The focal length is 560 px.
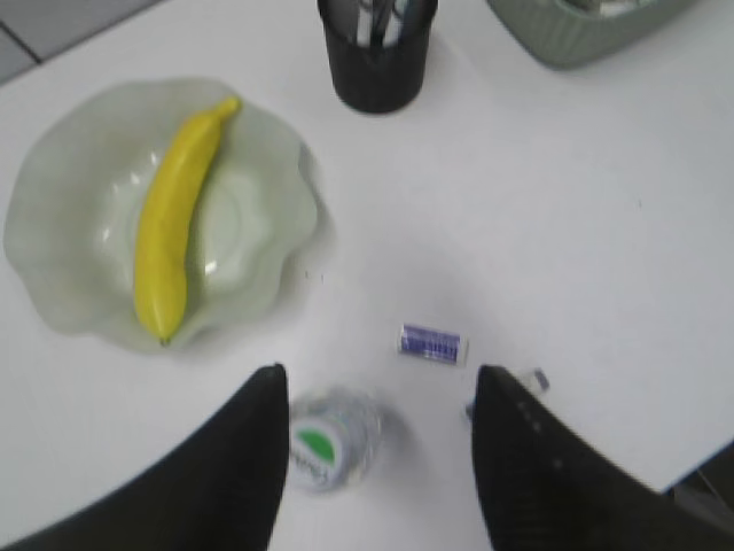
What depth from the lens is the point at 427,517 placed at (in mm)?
401

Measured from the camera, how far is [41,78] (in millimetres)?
486

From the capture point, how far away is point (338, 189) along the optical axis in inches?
18.06

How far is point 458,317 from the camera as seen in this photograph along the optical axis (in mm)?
433

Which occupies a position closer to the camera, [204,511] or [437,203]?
[204,511]

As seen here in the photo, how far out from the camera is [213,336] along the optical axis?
0.432 meters

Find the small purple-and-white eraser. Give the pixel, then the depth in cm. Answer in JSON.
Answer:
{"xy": [435, 342], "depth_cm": 42.5}

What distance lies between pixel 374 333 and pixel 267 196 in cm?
13.4

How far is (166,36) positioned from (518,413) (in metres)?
0.497

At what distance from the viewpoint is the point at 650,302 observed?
434 millimetres

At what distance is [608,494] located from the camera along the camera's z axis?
0.073 meters

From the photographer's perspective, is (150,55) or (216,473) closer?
(216,473)

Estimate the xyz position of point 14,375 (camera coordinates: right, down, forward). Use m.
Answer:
(-0.265, 0.092, 0.427)

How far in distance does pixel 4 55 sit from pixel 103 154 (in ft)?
0.413

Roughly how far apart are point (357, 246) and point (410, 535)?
0.213m

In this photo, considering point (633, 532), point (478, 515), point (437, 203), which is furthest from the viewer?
point (437, 203)

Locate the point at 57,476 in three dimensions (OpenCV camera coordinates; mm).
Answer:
(-223, 162, 410)

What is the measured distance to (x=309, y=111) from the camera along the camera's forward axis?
47.6cm
